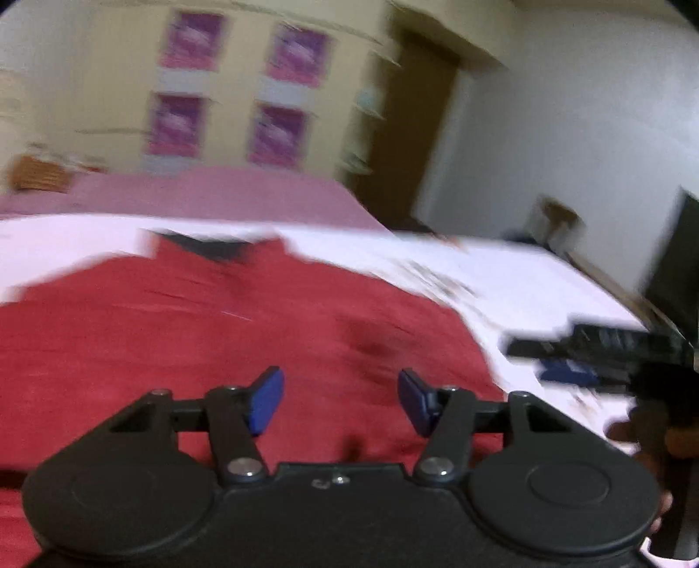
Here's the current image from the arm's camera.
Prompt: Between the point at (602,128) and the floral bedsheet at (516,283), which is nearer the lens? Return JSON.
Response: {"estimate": "floral bedsheet at (516,283)"}

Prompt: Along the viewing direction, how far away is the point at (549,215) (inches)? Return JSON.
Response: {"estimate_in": 81.0}

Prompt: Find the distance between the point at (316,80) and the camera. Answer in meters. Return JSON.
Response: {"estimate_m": 1.840}

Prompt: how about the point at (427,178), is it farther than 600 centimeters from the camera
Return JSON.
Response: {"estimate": false}

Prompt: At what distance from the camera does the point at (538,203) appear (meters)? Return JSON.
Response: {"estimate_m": 2.175}

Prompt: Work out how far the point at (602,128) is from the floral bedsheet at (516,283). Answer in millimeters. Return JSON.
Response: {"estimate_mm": 2165}

